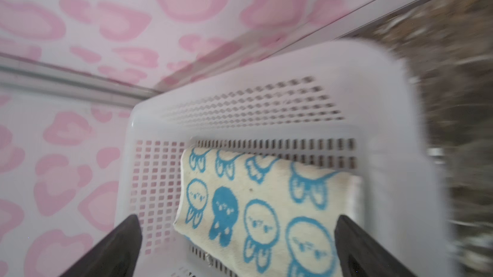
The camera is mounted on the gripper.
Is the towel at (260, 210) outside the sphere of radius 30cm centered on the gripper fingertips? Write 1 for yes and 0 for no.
0
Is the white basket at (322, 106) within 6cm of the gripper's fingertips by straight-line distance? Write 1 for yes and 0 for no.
0
